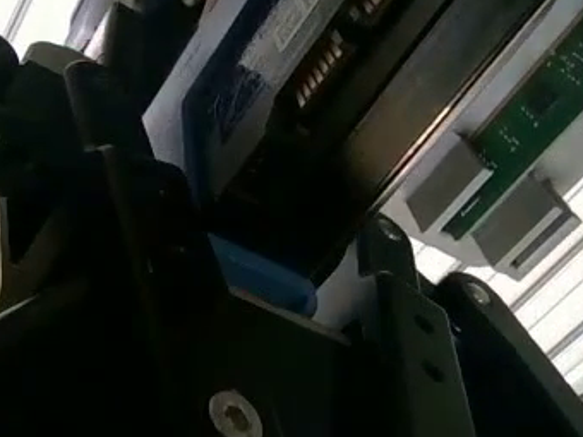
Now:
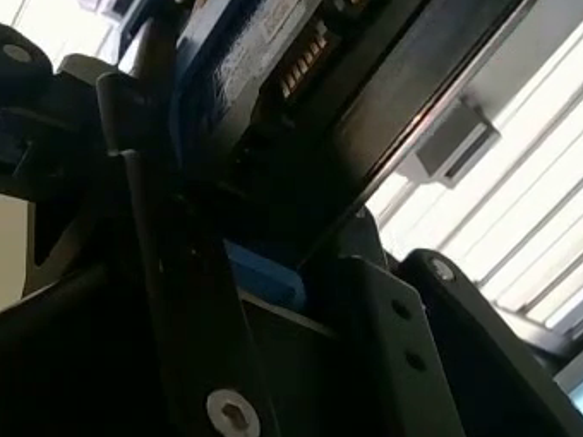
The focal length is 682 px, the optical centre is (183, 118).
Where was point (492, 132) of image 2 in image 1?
[569, 216]
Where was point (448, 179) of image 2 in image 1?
[513, 269]
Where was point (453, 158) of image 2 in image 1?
[520, 246]
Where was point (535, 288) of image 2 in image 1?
out of view
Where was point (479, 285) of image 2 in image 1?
hidden
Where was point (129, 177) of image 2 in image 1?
on the gripper
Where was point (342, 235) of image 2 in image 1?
on the gripper
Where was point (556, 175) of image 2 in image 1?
out of view
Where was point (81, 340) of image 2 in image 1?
on the gripper
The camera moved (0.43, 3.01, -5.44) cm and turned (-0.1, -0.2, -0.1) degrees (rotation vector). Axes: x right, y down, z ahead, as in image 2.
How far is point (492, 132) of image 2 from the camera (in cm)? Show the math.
Match in image 1: (569, 216)
Lens distortion: small
With the camera's turn undone = (569, 216) rotated by (0.1, 0.2, 0.1) degrees = (572, 216)
Shift in y = 216 - 132 = 84 px
Pixels from centre = 216 - 118 = 98 px
Depth = (focal length · move down - pixels from centre · move ahead) / shift = (682 · 3.01 - 98 · (-5.44)) / 84 = (2052.82 - (-533.12)) / 84 = 2585.94 / 84 = 30.8 cm
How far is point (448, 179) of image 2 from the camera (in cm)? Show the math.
Match in image 1: (513, 269)
Lens distortion: small
With the camera's turn undone = (513, 269) rotated by (0.1, 0.2, 0.1) degrees = (516, 269)
Shift in y = 269 - 179 = 90 px
Pixels from centre = 269 - 118 = 151 px
Depth = (focal length · move down - pixels from centre · move ahead) / shift = (682 · 3.01 - 151 · (-5.44)) / 90 = (2052.82 - (-821.44)) / 90 = 2874.26 / 90 = 31.9 cm
